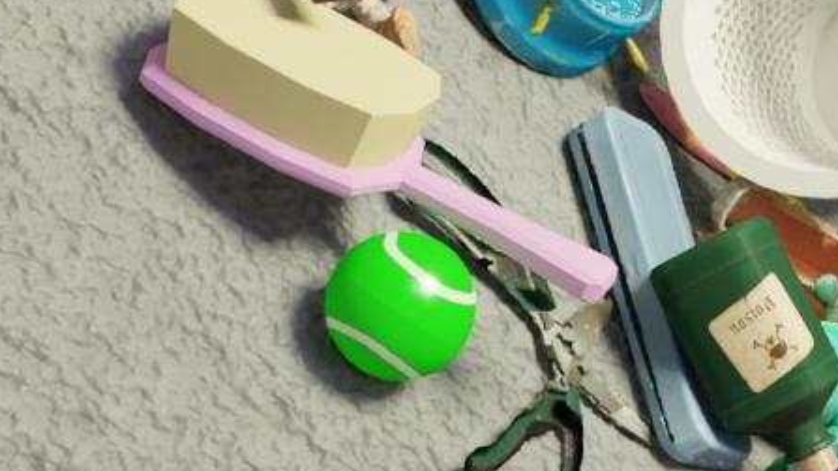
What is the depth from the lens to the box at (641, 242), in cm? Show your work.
Edges: (604, 109), (716, 470)
Real size parallel to the image plane ~ 20.1 cm
Apparent size = sqrt((716 - 604)**2 + (470 - 109)**2) = 378 px
Focal length ~ 1720 px
Depth = focal length * real size / apparent size = 1720 * 20.1 / 378 = 91.5 cm
